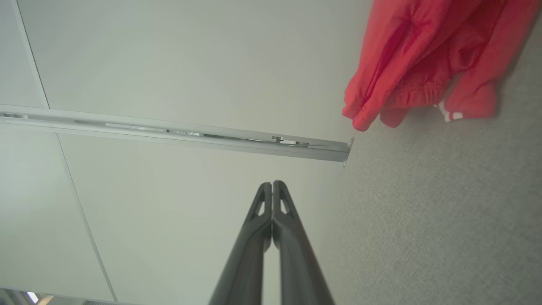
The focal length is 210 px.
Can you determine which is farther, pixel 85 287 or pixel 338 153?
pixel 85 287

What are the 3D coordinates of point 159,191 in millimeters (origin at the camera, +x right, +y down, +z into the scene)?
(-427, 85, 794)

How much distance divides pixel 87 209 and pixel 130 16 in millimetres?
760

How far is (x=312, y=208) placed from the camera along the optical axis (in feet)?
2.589

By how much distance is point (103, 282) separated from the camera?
97.0 cm

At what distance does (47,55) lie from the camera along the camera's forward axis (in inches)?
23.67

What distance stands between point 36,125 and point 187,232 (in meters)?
0.643

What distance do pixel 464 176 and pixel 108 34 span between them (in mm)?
838

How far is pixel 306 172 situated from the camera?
0.736 m

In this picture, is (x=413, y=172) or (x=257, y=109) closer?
(x=413, y=172)

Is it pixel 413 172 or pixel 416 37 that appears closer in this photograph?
pixel 416 37

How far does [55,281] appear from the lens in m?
0.978

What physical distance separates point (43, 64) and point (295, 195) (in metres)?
0.923

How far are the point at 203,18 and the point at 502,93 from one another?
66.4 centimetres

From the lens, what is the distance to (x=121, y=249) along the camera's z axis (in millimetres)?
926

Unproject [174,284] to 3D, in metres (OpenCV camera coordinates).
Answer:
(-0.460, 0.551, 0.987)

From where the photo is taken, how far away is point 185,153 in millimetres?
728

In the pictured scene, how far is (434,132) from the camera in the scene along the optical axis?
0.181m

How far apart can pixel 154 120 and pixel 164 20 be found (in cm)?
29.2

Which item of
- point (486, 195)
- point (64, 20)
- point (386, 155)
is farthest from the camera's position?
point (64, 20)

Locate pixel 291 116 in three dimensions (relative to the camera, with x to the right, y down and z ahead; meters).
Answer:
(0.067, -0.169, 0.665)

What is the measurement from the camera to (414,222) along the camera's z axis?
7.66 inches

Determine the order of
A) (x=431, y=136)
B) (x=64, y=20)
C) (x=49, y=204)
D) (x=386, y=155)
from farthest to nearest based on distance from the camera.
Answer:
(x=49, y=204)
(x=64, y=20)
(x=386, y=155)
(x=431, y=136)
